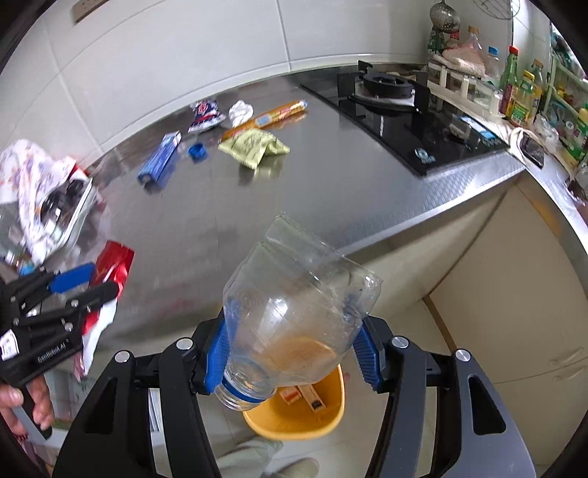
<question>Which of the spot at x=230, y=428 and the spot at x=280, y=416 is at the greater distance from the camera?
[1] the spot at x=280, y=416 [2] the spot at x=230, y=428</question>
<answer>[2] the spot at x=230, y=428</answer>
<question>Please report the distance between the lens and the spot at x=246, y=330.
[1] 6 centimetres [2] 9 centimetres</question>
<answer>[2] 9 centimetres</answer>
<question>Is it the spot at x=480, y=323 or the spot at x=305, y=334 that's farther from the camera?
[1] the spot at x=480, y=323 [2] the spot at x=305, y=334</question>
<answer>[1] the spot at x=480, y=323</answer>
